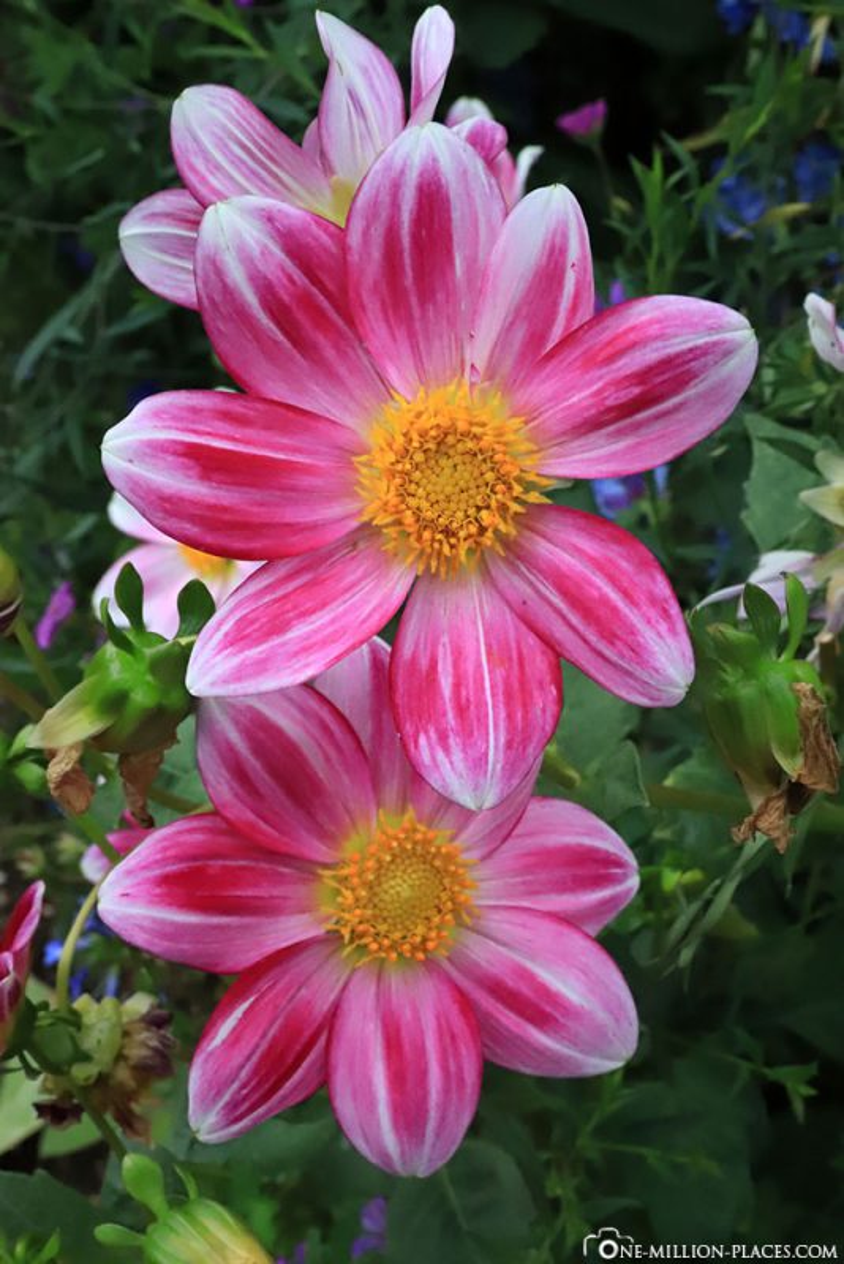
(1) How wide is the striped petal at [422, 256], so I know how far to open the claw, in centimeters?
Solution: 1.8 cm
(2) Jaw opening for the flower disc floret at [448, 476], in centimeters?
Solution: 2.5 cm
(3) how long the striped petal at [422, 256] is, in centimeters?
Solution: 3.5 cm
